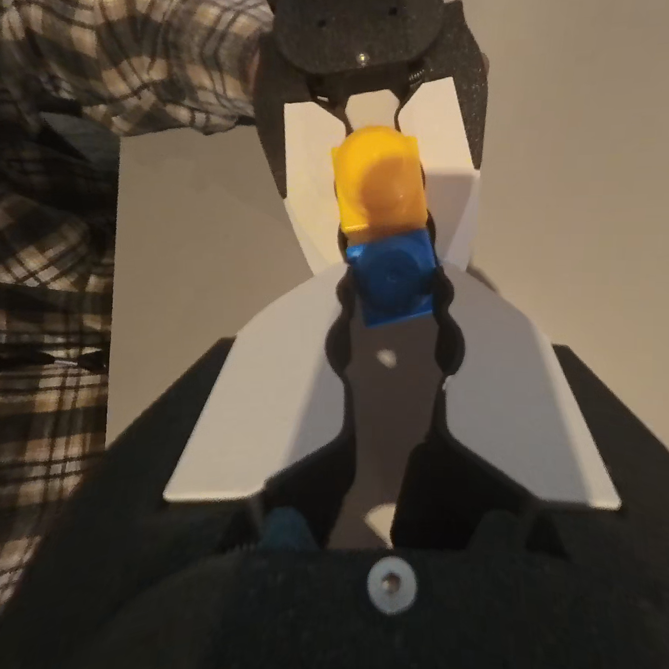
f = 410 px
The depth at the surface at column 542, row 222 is 25.7 centimeters.
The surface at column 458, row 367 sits 8.8 centimeters from the camera.
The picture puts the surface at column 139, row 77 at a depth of 28.9 centimeters.
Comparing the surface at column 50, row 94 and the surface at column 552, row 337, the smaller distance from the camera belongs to the surface at column 552, row 337.
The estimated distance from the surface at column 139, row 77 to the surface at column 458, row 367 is 31.3 centimeters.
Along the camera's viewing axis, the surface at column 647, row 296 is 23.7 centimeters out.
